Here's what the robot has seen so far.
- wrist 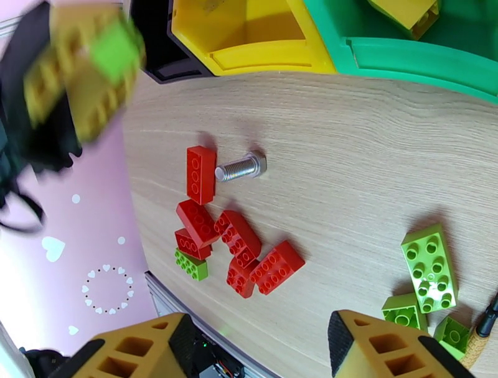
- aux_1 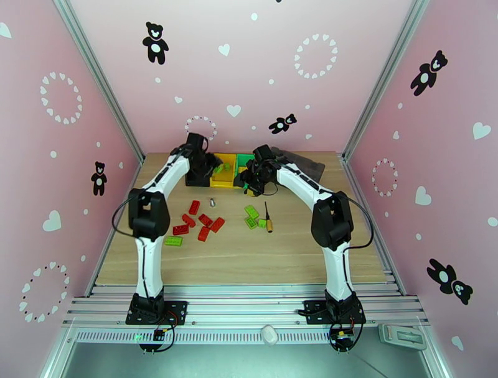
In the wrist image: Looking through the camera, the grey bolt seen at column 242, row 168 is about 9.3 inches away.
